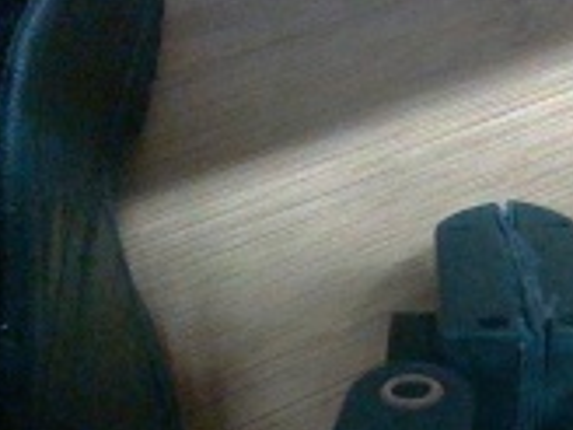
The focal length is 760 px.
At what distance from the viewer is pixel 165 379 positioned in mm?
112

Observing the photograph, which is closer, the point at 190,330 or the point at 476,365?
the point at 476,365

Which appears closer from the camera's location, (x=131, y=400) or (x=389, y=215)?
(x=131, y=400)

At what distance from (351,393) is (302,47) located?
0.309ft

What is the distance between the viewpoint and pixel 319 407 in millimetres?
108

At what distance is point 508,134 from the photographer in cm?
13.0

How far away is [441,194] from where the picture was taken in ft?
0.410

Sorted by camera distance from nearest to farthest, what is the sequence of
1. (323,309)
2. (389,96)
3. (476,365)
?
(476,365), (323,309), (389,96)

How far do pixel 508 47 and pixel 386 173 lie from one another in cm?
3.8

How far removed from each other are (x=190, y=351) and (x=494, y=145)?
61mm

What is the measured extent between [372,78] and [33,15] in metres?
0.060

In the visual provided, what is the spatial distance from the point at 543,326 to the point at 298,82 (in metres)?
0.084

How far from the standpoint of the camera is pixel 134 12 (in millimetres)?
147

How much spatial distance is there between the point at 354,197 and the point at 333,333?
0.025 m

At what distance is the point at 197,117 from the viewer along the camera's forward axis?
145mm

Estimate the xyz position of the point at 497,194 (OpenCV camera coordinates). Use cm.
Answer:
(3.5, -0.4, 12.3)

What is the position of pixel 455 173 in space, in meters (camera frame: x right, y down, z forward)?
(0.029, -0.007, 0.127)

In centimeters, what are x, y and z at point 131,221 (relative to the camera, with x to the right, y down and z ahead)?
(-2.5, 0.1, 13.3)

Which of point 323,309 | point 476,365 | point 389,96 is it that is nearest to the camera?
point 476,365

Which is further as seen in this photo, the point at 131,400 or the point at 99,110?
the point at 99,110

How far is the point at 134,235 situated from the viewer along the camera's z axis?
0.430 ft

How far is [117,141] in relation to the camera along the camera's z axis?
13.6 centimetres

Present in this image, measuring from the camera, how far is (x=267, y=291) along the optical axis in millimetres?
120
